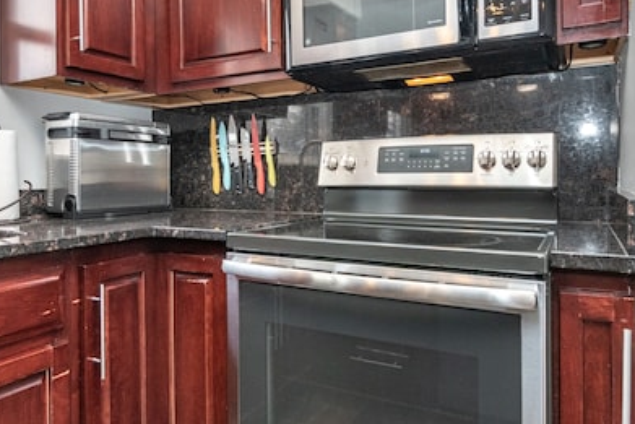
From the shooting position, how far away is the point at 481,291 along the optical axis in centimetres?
112

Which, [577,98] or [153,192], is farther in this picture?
[153,192]

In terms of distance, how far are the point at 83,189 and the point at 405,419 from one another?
48.8 inches

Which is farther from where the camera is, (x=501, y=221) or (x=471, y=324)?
(x=501, y=221)

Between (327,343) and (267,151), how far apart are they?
95 cm

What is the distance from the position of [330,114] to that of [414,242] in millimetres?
847

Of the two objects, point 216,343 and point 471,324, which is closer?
point 471,324

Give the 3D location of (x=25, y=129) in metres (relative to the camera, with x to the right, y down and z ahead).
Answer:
(-1.09, -0.31, 1.85)

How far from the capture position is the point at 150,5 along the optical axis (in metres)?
1.91

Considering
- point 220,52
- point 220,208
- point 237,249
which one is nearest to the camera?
point 237,249

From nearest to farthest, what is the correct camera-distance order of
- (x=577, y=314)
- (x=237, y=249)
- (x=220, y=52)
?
(x=577, y=314), (x=237, y=249), (x=220, y=52)

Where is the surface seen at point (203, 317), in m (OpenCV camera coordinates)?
(-0.34, 0.31, 1.54)

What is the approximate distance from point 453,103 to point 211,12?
93cm

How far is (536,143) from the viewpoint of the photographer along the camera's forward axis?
152 cm

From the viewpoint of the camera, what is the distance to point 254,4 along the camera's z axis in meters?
1.74

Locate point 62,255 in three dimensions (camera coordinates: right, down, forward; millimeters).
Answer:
(-660, 112, 1307)

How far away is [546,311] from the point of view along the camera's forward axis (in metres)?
1.10

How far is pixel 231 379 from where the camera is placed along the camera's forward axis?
59.1 inches

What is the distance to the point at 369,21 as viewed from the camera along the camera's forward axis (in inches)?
60.4

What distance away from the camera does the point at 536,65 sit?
1566 mm

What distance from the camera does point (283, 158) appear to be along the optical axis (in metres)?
2.04

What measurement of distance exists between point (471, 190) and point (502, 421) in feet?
2.29

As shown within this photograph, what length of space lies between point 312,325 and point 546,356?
0.54 m
